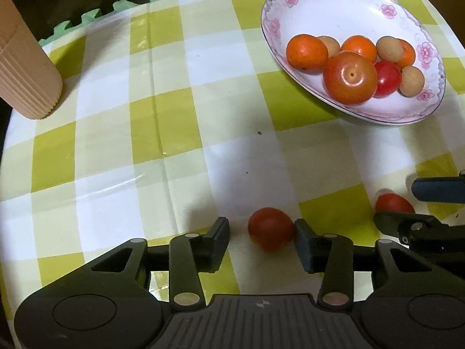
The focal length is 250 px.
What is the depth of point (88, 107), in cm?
18.2
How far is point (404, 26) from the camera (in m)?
0.21
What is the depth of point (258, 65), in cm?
20.8
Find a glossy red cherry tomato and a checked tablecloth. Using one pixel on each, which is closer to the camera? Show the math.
Glossy red cherry tomato: at (270, 233), depth ≈ 14.2 cm
Checked tablecloth: at (128, 141), depth ≈ 17.7 cm
Comparison: 14.2 < 17.7
Closer: glossy red cherry tomato
